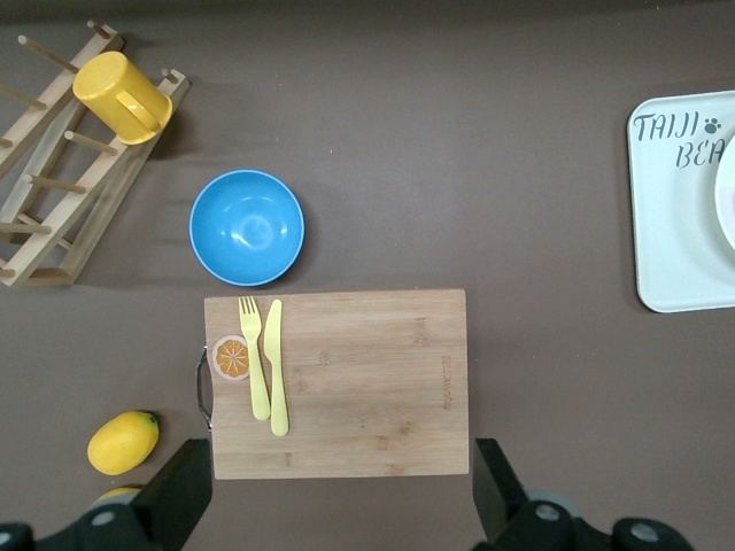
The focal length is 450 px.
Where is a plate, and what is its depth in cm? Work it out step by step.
Position in the image: (246, 223)
Opposite edges: (246, 170), (246, 285)
Apparent size = 285 − 170 = 115 px
Actual size ≈ 13.4 cm
Distance = focal length × actual size ÷ apparent size = 450 × 13.4 ÷ 115 = 52.4 cm
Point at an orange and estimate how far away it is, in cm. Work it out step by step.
Position in the image: (231, 361)
Opposite edges: (230, 335), (230, 379)
Apparent size = 379 − 335 = 44 px
Actual size ≈ 5.6 cm
Distance = focal length × actual size ÷ apparent size = 450 × 5.6 ÷ 44 = 57.3 cm
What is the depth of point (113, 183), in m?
0.551
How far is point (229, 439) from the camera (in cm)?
57.0
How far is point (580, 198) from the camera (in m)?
0.556
